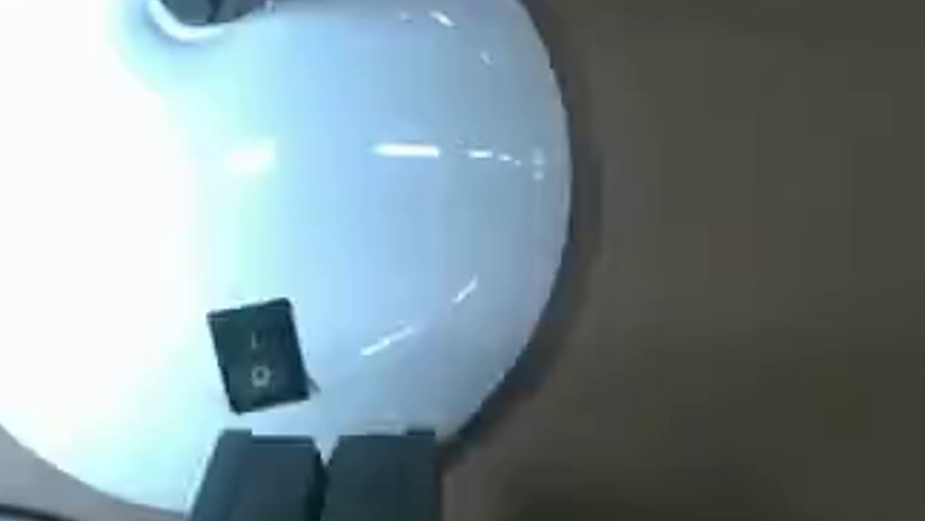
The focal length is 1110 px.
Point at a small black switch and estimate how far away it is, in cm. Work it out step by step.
Pixel: (256, 356)
Endpoints: (247, 305), (272, 408)
Span in pixels = √((272 − 247)² + (408 − 305)²) = 106 px
Actual span ≈ 2.1 cm
Depth = focal length × actual span / span in pixels = 1110 × 2.1 / 106 = 22.0 cm
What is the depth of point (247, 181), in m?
0.231
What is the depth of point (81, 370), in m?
0.227
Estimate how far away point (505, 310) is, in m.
0.231
